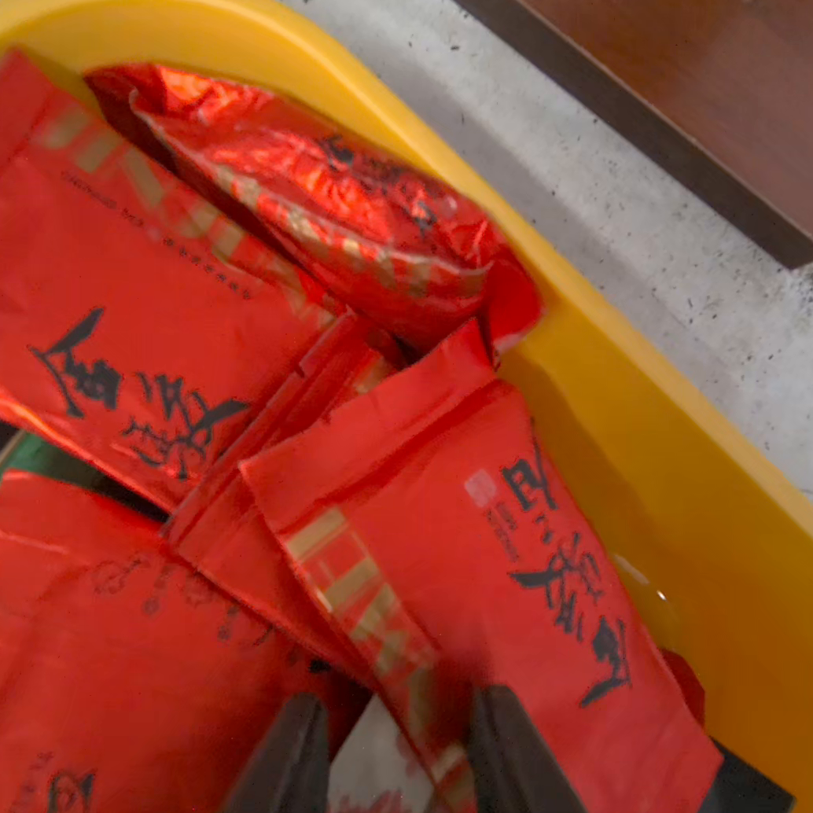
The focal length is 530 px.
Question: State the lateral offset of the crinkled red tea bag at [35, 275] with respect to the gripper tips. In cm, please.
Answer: 6.1 centimeters to the left, approximately.

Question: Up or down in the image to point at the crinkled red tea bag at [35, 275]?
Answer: Shift up, then it points at the crinkled red tea bag at [35, 275].

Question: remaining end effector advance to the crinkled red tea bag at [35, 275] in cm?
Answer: Approximately 2.6 centimeters.

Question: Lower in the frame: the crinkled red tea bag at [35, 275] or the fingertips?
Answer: The fingertips are lower in the frame.

